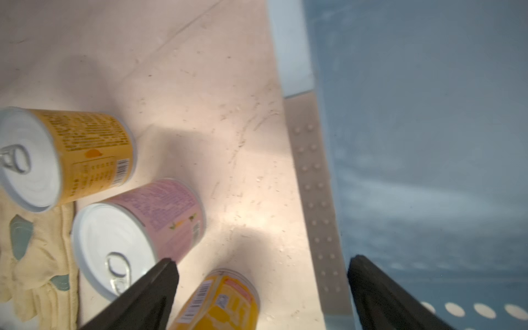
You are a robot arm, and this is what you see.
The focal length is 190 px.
How far off is the light blue basket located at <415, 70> from the hand's fingertips? Give it in centimetres.
14.7 centimetres

tcp to the yellow-labelled tin located at <68, 155> along the approach axis, how far
Give it in centimetres.
6.2 centimetres

So is the yellow-labelled tin located at <68, 155> left of the fingers, or right of them?
left

From the hand camera, give the yellow-labelled tin located at <68, 155>'s vertical offset from the gripper centerline. Give it in centimetres.
up by 3.0 centimetres

